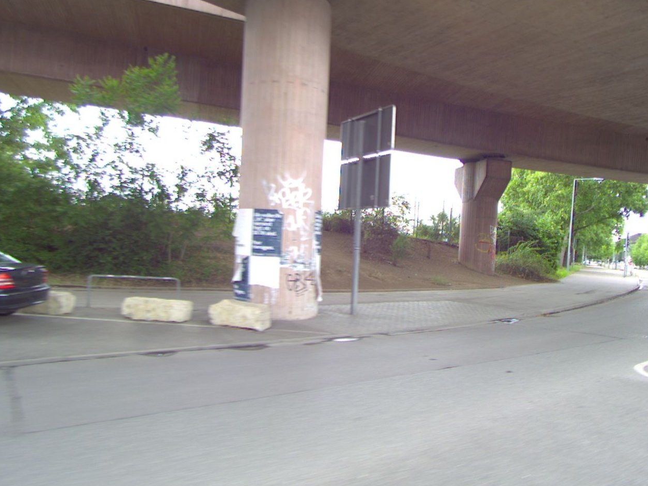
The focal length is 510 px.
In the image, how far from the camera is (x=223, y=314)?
10.2 m

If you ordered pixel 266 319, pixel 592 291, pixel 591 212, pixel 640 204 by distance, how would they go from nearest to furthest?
pixel 266 319 → pixel 592 291 → pixel 640 204 → pixel 591 212

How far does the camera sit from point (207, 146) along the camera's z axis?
1847cm

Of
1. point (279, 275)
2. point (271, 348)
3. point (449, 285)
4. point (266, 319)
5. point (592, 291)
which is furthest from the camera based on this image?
point (592, 291)

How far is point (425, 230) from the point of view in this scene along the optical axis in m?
33.7

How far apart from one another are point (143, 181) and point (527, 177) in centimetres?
4266

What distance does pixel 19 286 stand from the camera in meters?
9.12

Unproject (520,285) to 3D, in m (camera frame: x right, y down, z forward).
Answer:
(8.40, 1.78, 21.80)

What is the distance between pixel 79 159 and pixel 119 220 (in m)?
2.11

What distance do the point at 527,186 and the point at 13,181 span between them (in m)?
44.2

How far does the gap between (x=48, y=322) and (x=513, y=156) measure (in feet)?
85.1

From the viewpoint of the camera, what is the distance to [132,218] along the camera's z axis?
17005 millimetres

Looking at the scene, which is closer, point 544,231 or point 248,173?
point 248,173

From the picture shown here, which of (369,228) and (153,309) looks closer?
(153,309)

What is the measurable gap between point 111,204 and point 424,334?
1272cm

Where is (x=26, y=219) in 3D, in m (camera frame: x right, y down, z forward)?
(-9.58, -0.72, 16.56)

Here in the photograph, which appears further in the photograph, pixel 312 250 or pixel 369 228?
pixel 369 228

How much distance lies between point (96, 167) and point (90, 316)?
8247mm

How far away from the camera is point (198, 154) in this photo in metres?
19.2

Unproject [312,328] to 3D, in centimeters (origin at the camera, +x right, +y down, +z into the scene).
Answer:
(-23, 163, 1003)

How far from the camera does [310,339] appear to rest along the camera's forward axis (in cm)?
917

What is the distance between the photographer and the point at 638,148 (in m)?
28.7

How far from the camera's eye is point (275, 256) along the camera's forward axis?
11178 mm
